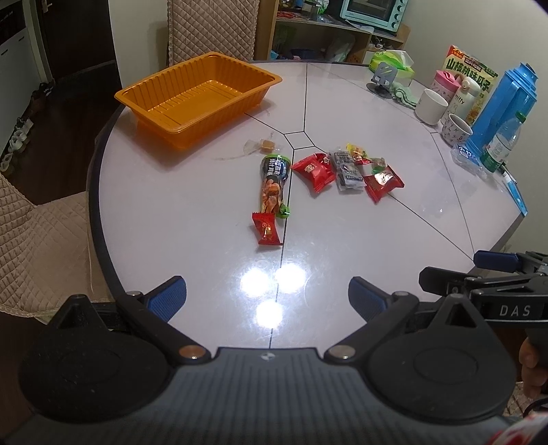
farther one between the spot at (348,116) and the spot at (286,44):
The spot at (286,44)
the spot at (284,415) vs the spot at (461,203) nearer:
The spot at (284,415)
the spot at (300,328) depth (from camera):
279 millimetres
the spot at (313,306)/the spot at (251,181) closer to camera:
The spot at (313,306)
